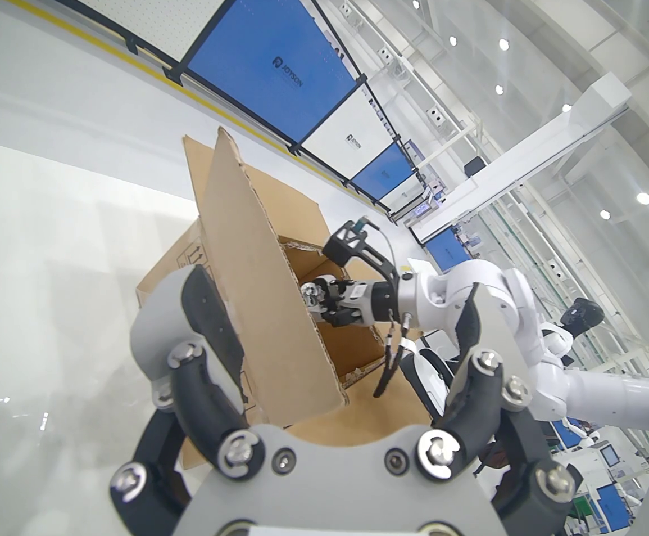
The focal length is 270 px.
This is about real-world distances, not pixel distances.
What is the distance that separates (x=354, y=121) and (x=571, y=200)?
6.152 m

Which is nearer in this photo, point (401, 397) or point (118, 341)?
point (118, 341)

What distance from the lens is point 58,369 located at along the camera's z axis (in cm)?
26.4

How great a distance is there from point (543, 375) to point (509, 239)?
7.620 meters

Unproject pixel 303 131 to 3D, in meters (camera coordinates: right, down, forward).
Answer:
(-0.238, -1.566, 3.083)

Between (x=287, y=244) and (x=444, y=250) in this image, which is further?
(x=444, y=250)

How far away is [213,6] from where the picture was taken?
1751mm

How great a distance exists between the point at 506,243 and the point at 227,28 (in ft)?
23.298

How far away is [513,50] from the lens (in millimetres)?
5510

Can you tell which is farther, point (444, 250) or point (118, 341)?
point (444, 250)

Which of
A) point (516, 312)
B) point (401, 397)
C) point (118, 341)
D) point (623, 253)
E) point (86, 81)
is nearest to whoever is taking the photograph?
point (516, 312)

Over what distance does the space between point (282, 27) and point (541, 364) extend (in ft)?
8.887

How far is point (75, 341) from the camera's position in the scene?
28.9 cm

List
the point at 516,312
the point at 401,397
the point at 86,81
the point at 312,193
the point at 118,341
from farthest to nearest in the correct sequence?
the point at 312,193 > the point at 86,81 > the point at 401,397 > the point at 118,341 > the point at 516,312

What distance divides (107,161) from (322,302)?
1.393 metres

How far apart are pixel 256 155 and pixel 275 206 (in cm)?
233.4

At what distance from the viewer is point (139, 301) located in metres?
0.365

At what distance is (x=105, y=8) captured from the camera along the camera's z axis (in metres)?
1.525

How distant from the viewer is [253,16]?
189.9 cm

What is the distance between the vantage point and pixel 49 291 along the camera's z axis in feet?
0.963

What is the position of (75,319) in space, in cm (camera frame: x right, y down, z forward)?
(-27.8, 5.7, 29.9)

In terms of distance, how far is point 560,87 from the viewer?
5.168 metres

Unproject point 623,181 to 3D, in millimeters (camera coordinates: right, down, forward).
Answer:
(6698, -1954, 5164)
